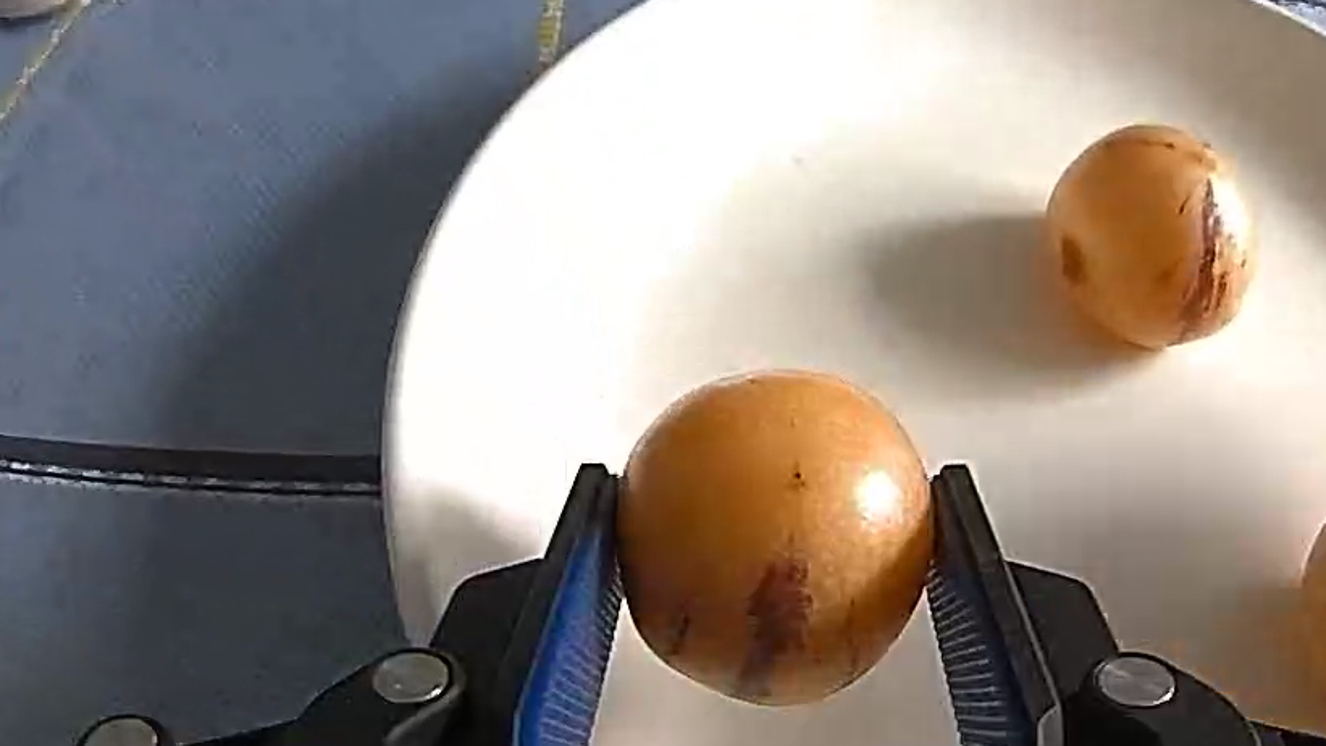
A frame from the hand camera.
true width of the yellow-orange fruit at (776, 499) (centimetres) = 3.5
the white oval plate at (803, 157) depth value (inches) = 8.3
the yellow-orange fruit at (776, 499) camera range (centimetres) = 10.3
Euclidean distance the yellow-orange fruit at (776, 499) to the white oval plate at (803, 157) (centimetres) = 11.8
